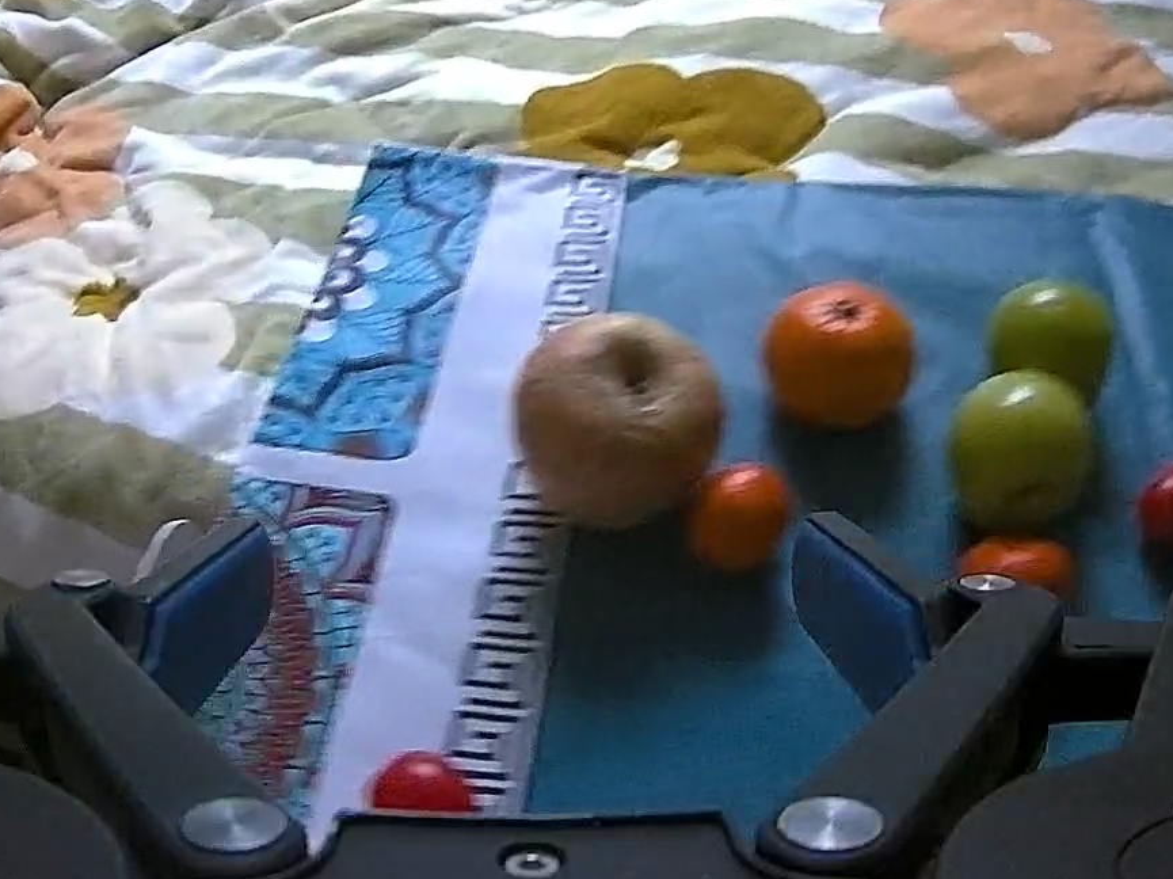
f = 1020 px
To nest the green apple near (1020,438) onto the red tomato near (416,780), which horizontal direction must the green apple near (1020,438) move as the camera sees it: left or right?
Left

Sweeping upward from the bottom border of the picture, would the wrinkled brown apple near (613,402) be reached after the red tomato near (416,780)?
Yes

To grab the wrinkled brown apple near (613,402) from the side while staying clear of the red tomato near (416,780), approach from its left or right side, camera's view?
Right

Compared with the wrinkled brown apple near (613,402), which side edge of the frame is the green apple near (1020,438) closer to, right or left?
Right

